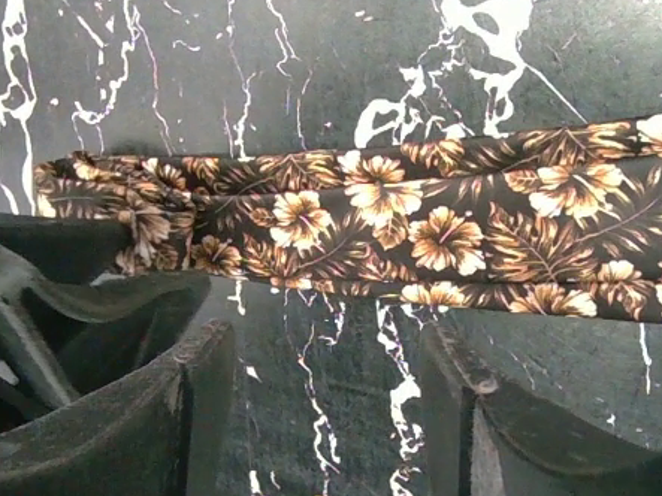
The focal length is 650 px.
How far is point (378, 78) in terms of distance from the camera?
0.217 m

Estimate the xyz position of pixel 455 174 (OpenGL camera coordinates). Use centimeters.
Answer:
(4.0, 2.4, -20.6)

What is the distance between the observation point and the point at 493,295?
8.18 inches

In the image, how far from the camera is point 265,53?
0.236 m

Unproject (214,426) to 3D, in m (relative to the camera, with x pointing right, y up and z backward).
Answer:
(-0.024, -0.036, -0.132)

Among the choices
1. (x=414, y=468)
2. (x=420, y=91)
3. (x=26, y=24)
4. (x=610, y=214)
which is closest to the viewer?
(x=610, y=214)

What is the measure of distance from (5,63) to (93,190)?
93 millimetres

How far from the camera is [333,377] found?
0.856ft

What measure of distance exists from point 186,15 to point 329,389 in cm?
15.6

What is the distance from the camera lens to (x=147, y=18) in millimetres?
260

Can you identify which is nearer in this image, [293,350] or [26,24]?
[293,350]

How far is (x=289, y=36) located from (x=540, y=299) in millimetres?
124

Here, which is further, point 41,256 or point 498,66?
point 41,256

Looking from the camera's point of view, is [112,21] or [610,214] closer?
[610,214]

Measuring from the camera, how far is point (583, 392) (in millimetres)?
210

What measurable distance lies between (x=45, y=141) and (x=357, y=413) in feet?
0.632

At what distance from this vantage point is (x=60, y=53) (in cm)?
28.9

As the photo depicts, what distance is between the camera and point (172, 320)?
0.230m

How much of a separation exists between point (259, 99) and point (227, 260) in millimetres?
64

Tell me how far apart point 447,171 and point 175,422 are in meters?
0.131

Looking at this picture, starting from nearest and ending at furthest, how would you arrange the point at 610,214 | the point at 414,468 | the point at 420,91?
the point at 610,214 → the point at 420,91 → the point at 414,468

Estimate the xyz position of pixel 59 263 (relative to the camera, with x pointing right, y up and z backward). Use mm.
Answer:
(-97, -6, -236)

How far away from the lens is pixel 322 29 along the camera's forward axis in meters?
0.223
